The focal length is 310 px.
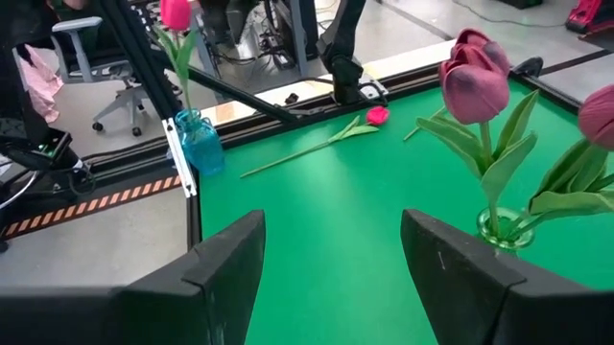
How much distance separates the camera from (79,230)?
1.773 meters

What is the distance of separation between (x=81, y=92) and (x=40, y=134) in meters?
3.176

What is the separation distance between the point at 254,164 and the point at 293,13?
1509mm

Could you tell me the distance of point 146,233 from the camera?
1.676 m

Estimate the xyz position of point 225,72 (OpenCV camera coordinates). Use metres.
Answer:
(-0.666, -0.810, 2.598)

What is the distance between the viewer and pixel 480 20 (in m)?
2.887

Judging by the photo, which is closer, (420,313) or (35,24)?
(420,313)

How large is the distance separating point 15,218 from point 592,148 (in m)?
2.653

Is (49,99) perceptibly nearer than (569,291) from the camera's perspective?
No

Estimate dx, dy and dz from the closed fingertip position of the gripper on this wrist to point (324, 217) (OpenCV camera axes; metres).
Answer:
(0.020, 0.059, 0.400)

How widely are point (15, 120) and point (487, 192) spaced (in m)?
0.713

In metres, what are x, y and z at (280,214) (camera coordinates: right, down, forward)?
(-0.042, 0.075, 0.526)

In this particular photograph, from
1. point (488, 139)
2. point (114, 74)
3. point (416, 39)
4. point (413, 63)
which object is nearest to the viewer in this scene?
point (488, 139)

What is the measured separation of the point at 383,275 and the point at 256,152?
35.8cm

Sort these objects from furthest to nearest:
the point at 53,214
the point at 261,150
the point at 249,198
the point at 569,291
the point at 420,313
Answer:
the point at 53,214 > the point at 261,150 > the point at 249,198 > the point at 420,313 > the point at 569,291

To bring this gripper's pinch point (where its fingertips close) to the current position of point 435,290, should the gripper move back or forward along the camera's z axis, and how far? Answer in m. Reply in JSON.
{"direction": "back", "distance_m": 0.024}

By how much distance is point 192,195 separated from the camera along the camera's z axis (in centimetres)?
58.9

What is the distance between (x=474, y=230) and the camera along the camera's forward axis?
0.449 m

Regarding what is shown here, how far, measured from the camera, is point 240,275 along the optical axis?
0.073 m

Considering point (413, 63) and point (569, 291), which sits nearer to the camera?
point (569, 291)

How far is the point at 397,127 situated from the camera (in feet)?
2.109

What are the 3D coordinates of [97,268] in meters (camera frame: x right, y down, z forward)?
(-1.051, 0.502, 1.558)

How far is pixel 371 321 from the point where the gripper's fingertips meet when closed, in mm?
329

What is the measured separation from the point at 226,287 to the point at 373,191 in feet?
1.595

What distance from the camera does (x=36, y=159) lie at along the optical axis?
0.572 metres

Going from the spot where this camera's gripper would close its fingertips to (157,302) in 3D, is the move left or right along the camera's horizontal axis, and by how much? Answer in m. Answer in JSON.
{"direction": "left", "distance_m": 0.029}

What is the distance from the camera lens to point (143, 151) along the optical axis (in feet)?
2.273
